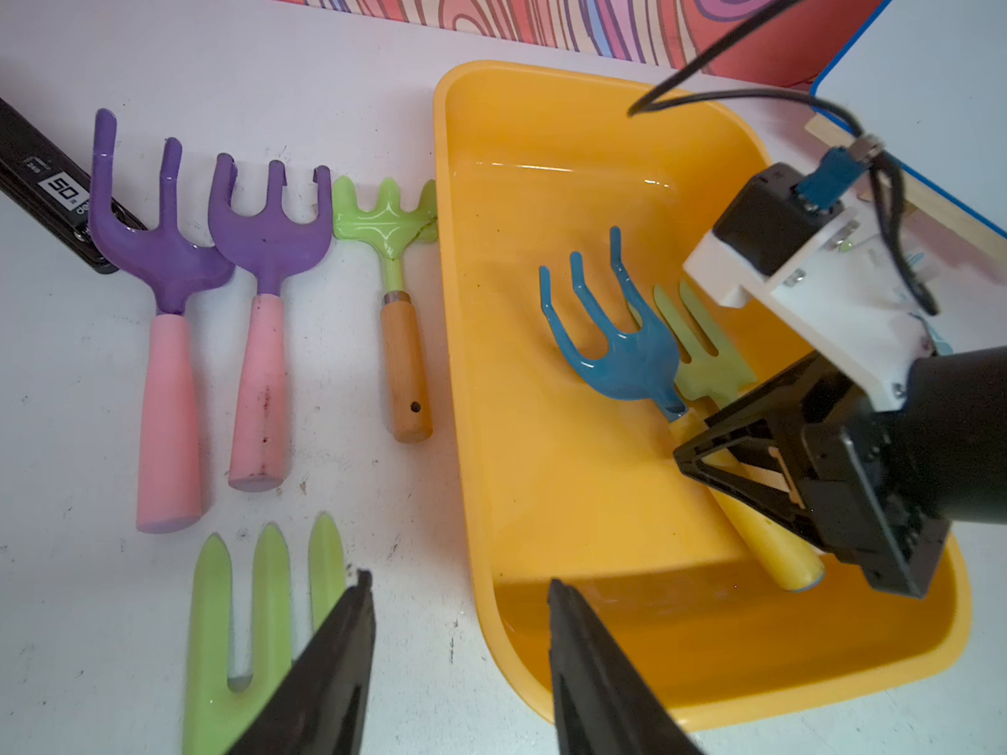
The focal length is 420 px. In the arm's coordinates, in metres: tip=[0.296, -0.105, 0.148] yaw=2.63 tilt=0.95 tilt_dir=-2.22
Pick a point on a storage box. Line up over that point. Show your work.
Storage box: at (572, 496)
Where the gripper would land: (405, 605)
Gap right in the image: about 0.096 m
Gap up in the image: about 0.054 m
Image right, in the arm's axes = (cos(yaw), sin(yaw)) = (cos(2.63), sin(2.63)) = (-0.872, 0.490)
Image up, in the arm's axes = (-sin(yaw), cos(yaw)) = (-0.490, -0.872)
Move = gap right * image right + gap up * image up = 0.096 * (-0.872, 0.490) + 0.054 * (-0.490, -0.872) = (-0.110, 0.000) m
Target = tip + move = (0.296, -0.105) + (-0.110, 0.000) = (0.186, -0.105) m
Length of the move = sqrt((-0.110)^2 + 0.000^2) = 0.110 m
Already lined up (within 0.02 m)? 0.110 >= 0.02, so no
